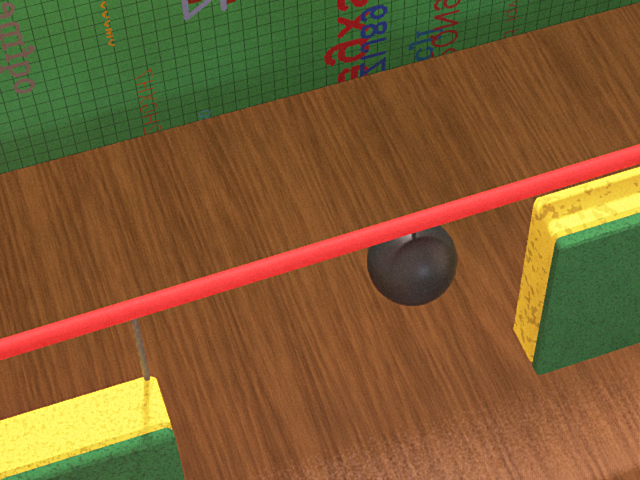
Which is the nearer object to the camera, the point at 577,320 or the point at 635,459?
the point at 577,320

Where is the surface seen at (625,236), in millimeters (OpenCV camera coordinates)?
(118, -1, 552)

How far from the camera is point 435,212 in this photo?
21.13 inches

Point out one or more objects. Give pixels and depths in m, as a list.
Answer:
- ball [414,266]: 0.542 m

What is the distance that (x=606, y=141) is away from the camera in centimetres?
80.3

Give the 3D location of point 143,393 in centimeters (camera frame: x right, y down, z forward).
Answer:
(-6.8, 5.9, 55.3)

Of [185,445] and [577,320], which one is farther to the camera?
[185,445]

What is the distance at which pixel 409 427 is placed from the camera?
2.293ft

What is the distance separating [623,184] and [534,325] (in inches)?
3.01

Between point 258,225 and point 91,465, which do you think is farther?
point 258,225

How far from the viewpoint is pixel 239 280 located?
1.713 feet

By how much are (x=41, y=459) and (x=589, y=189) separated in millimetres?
234

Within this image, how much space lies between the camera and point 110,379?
0.718 m

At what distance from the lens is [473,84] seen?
829 mm

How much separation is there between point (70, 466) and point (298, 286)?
23.6 centimetres

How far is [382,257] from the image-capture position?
1.796 feet

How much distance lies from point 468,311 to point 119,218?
195 mm

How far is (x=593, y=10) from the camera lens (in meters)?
0.938
